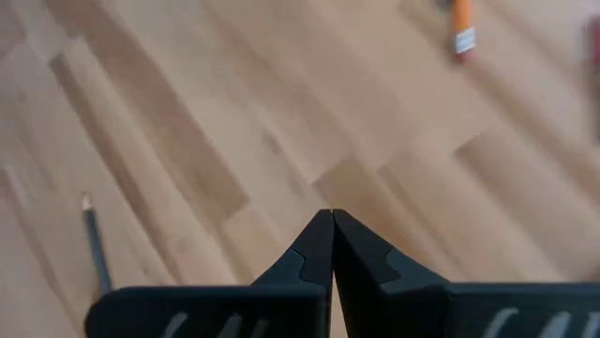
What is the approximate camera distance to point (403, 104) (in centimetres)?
22.1

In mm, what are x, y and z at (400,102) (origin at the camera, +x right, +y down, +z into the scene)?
(69, -48, 222)

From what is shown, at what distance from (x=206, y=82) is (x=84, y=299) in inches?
8.17

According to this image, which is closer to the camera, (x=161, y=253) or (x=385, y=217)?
(x=385, y=217)

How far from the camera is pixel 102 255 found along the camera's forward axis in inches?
9.92

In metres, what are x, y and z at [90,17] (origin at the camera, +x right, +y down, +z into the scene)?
(-0.205, -0.144, 0.286)

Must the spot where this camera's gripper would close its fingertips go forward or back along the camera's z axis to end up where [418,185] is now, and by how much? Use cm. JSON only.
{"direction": "forward", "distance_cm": 10.3}

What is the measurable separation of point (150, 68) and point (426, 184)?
24.8cm

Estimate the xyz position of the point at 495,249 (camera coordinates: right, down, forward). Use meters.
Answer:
(0.124, 0.053, 0.198)

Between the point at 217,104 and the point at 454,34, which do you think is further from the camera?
the point at 217,104

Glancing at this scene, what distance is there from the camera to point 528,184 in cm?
19.9

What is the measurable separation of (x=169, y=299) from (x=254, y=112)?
0.22 metres

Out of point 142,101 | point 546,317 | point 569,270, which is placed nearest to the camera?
point 546,317

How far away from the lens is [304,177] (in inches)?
8.98

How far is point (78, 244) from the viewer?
25.8 cm

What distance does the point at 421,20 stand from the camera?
0.743 ft

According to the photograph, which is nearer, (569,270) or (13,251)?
(569,270)

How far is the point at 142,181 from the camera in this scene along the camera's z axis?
254 millimetres

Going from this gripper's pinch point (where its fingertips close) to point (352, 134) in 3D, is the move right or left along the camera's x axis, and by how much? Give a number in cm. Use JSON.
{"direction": "right", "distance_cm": 2.3}

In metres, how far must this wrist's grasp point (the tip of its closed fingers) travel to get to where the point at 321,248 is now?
0.04

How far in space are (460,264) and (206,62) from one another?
0.813ft

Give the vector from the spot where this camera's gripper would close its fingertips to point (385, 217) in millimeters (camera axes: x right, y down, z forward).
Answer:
(45, 15, 104)

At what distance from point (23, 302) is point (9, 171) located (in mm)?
120

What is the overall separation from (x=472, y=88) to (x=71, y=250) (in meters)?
0.35

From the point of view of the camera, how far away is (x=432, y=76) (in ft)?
0.72

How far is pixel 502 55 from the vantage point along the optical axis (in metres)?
0.21

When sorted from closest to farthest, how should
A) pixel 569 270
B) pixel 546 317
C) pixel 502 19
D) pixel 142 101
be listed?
pixel 546 317
pixel 569 270
pixel 502 19
pixel 142 101
